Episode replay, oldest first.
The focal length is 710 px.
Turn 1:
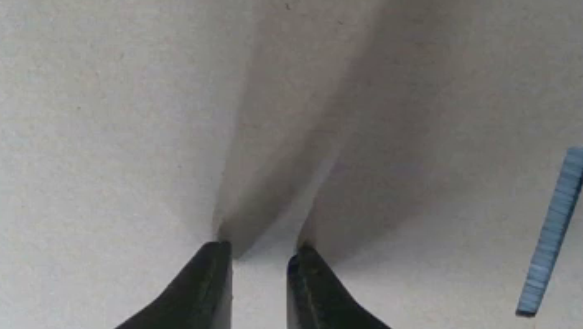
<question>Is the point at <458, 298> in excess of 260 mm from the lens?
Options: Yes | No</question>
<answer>No</answer>
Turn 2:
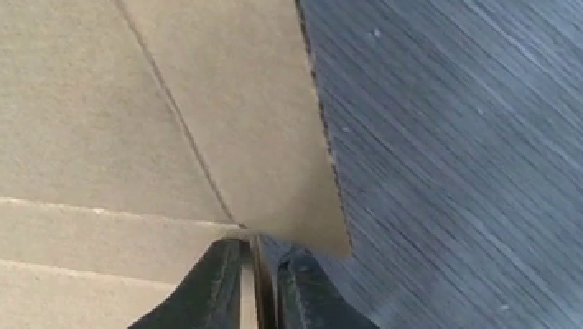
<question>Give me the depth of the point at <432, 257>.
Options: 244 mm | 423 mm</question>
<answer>244 mm</answer>
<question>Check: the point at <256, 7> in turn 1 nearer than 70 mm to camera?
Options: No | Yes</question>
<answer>No</answer>
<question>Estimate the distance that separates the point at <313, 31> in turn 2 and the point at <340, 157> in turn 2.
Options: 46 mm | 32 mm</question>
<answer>46 mm</answer>
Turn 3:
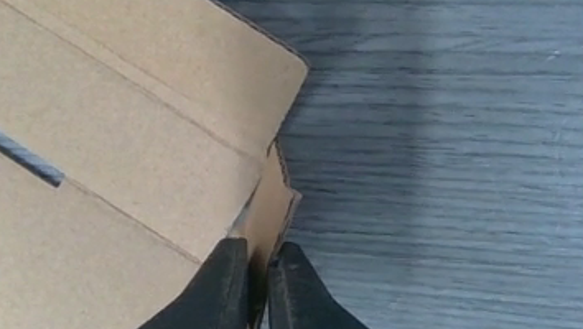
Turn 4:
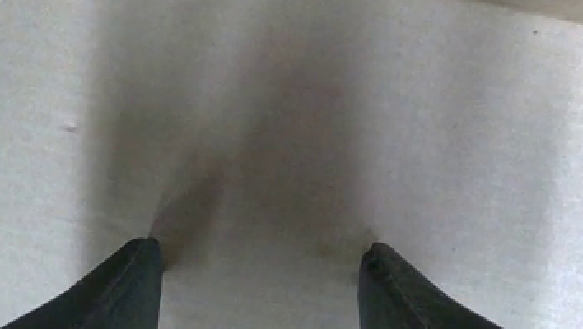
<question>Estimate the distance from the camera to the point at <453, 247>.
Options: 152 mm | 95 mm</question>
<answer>152 mm</answer>
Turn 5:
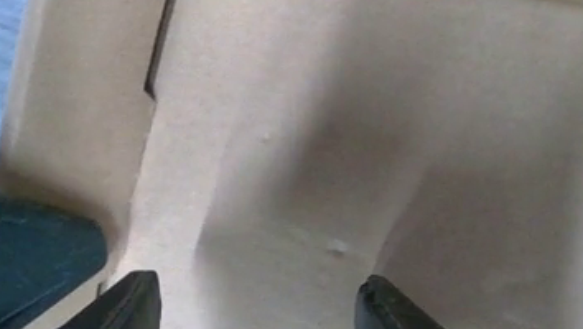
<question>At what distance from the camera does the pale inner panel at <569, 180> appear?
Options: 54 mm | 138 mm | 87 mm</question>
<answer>138 mm</answer>
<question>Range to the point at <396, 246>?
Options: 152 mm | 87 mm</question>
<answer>152 mm</answer>
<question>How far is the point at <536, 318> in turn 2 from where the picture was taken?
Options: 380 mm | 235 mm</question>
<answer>235 mm</answer>
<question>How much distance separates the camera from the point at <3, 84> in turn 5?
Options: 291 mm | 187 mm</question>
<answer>187 mm</answer>
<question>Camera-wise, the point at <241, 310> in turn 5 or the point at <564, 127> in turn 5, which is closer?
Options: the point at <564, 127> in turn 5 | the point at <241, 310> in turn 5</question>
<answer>the point at <564, 127> in turn 5</answer>
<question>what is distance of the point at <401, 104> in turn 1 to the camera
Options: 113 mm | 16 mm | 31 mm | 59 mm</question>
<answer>113 mm</answer>
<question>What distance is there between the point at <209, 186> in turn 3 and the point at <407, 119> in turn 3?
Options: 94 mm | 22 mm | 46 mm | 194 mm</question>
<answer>46 mm</answer>
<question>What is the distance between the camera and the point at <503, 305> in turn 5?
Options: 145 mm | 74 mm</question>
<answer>145 mm</answer>
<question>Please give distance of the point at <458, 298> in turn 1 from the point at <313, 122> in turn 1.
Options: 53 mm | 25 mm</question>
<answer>53 mm</answer>
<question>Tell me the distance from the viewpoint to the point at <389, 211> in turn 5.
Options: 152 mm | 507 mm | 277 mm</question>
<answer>152 mm</answer>
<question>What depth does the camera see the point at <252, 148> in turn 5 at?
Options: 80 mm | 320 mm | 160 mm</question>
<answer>160 mm</answer>
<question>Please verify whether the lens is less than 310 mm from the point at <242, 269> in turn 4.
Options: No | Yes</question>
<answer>Yes</answer>
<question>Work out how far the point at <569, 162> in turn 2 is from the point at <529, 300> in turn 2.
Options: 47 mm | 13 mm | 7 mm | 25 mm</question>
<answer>47 mm</answer>
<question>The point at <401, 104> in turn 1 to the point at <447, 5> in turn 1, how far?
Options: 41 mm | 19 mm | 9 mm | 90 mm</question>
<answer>19 mm</answer>
